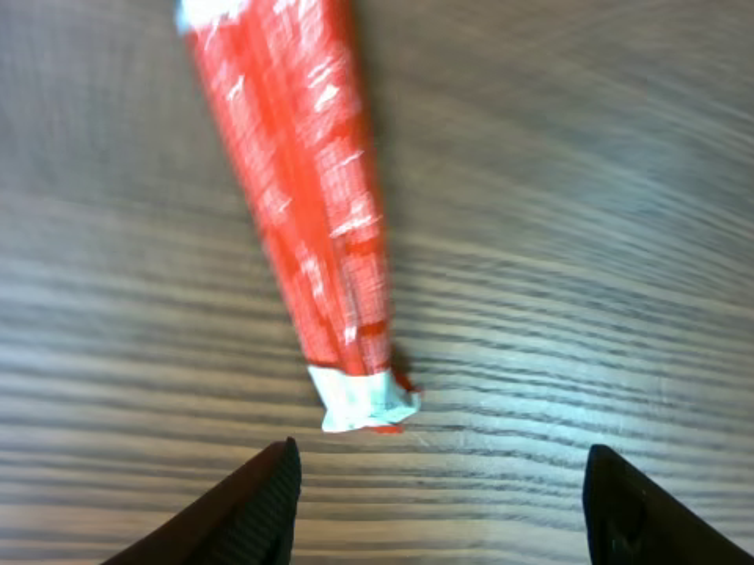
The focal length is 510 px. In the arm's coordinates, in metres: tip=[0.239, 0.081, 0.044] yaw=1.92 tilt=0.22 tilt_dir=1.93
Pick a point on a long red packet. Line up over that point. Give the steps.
Long red packet: at (274, 46)
Spot straight below the gripper: (397, 318)
Offset right in the picture: about -0.025 m
Offset up in the picture: about 0.072 m
Picture right, in the arm's axes = (cos(yaw), sin(yaw)) = (cos(1.92), sin(1.92)) = (-0.342, 0.940)
Picture up, in the arm's axes = (-sin(yaw), cos(yaw)) = (-0.940, -0.342)
Move = offset right * picture right + offset up * picture up = -0.025 * (-0.342, 0.940) + 0.072 * (-0.940, -0.342) = (-0.059, -0.048) m
Target = tip + move = (0.239, 0.081) + (-0.059, -0.048) = (0.180, 0.033) m
Length of the move = sqrt((-0.059)^2 + (-0.048)^2) = 0.076 m
Lined up to begin with (within 0.02 m)? 0.076 >= 0.02, so no
